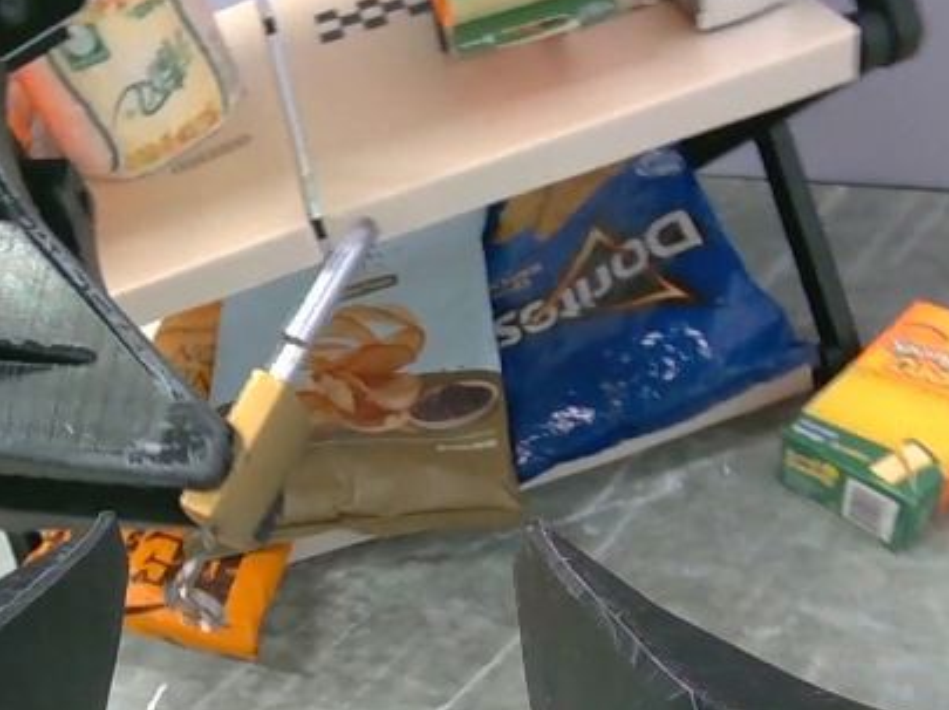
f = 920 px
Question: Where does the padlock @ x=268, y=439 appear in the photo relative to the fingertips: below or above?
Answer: above

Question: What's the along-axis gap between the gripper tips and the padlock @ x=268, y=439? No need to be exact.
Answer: roughly 4 centimetres

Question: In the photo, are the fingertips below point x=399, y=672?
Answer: no

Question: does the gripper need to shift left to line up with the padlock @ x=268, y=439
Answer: yes

